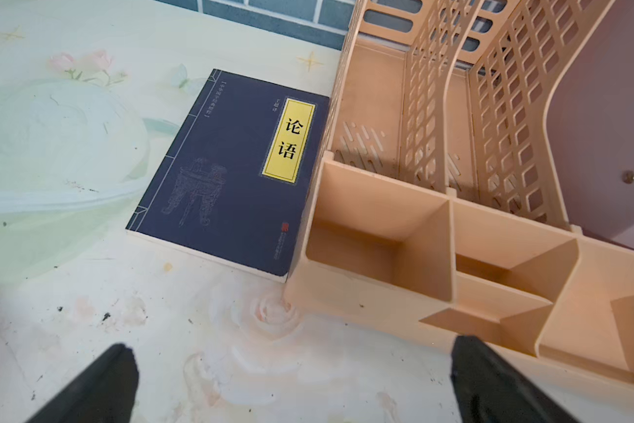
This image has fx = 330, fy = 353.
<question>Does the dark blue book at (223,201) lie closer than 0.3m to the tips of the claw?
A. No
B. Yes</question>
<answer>B.</answer>
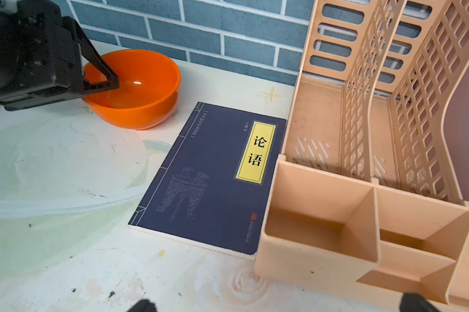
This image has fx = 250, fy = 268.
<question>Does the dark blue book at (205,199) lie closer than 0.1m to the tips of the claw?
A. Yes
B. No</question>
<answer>B.</answer>
